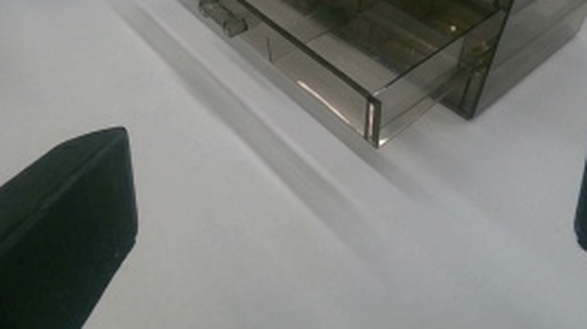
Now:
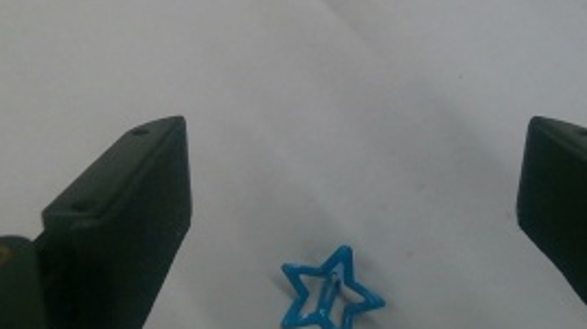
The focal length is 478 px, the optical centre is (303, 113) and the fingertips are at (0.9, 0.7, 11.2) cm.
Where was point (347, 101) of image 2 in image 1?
[354, 324]
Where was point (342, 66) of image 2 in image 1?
[349, 290]
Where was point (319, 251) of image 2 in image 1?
out of view
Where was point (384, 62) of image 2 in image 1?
[387, 285]
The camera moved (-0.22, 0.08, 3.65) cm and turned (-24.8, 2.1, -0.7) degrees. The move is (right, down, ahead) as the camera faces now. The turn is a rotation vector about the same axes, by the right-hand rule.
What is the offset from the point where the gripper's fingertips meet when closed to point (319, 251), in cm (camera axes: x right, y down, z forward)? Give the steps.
Same point in image 1: out of view, so can't triangulate
Depth ≈ 15.3 cm
Right of the camera = (x - centre x) · depth / focal length = (319 - 303) · 15.3 / 478 = 0.5 cm
Down from the camera = (y - centre y) · depth / focal length = (251 - 113) · 15.3 / 478 = 4.4 cm
From the fingertips = (right, down, depth) - fingertips = (0.5, 4.4, 15.3) - (0.9, 0.7, 11.2) = (-0.4, 3.7, 4.1) cm
Is that point where the fingertips would close? no
